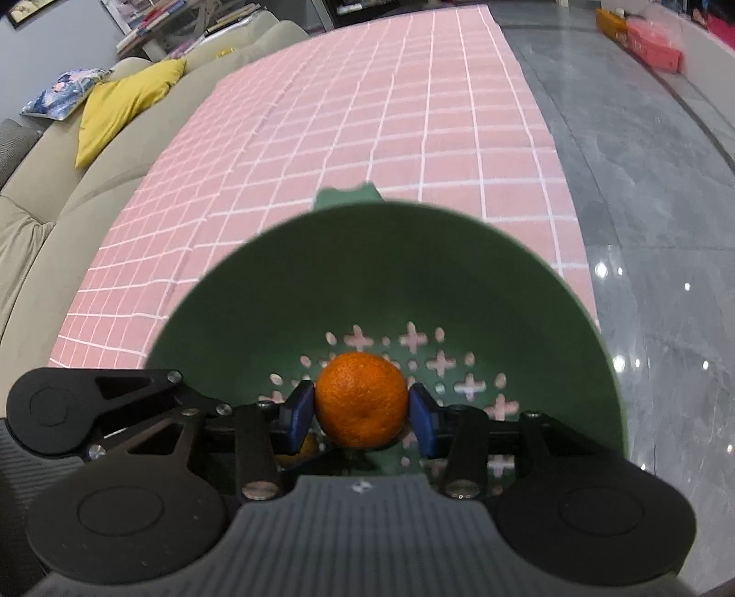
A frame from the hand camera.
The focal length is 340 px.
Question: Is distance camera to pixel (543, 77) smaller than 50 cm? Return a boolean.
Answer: false

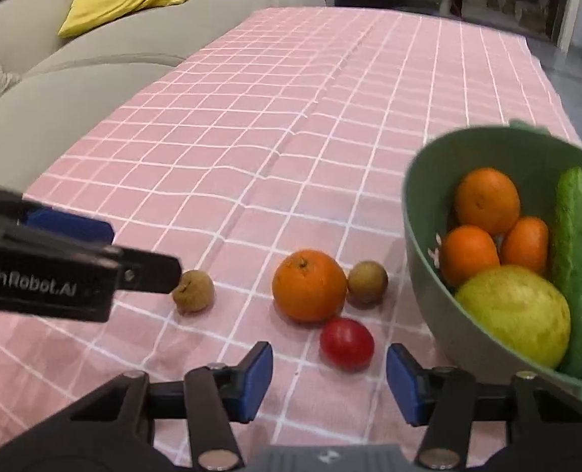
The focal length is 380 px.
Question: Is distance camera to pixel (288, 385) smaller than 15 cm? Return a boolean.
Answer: false

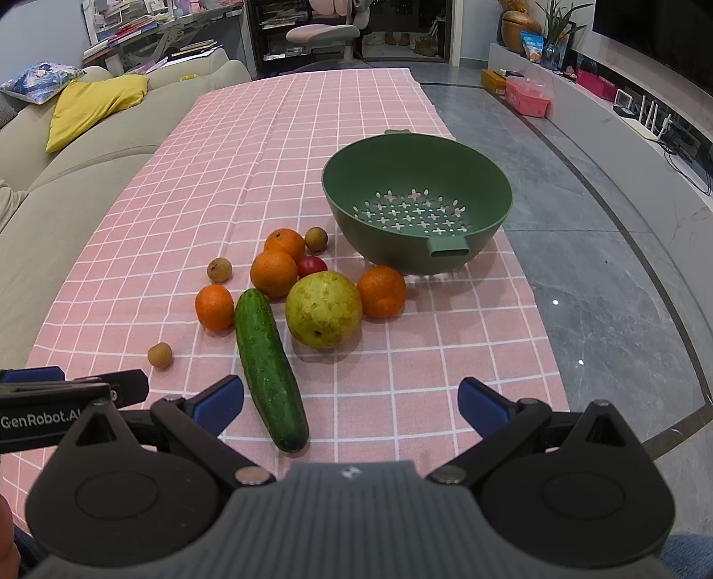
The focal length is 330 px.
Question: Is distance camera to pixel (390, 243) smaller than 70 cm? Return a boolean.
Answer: true

